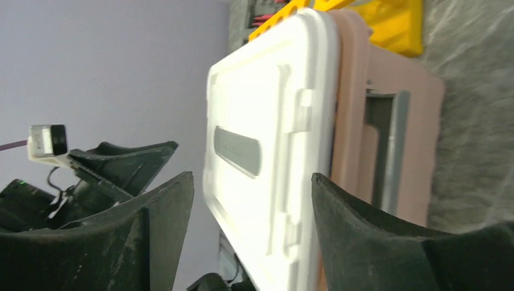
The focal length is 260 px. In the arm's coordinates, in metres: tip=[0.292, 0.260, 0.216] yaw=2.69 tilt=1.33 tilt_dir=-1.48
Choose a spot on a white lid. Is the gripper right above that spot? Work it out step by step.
White lid: at (272, 86)
Going straight down, the gripper lands at: (459, 175)
Offset right in the picture ≈ -0.036 m
Offset up in the picture ≈ 0.069 m
Picture right, in the arm's axes = (cos(yaw), sin(yaw)) = (cos(2.69), sin(2.69)) = (-0.900, 0.436)
Picture up, in the arm's axes = (-sin(yaw), cos(yaw)) = (-0.436, -0.900)
Move = offset right · picture right + offset up · picture up = -0.036 · (-0.900, 0.436) + 0.069 · (-0.436, -0.900) = (0.002, -0.078) m
Target = tip + move = (0.292, 0.260) + (0.002, -0.078) = (0.294, 0.182) m
Distance to move = √(0.002² + (-0.078)²) = 0.078 m
Lined up (within 0.02 m)? 0.078 ≥ 0.02, so no
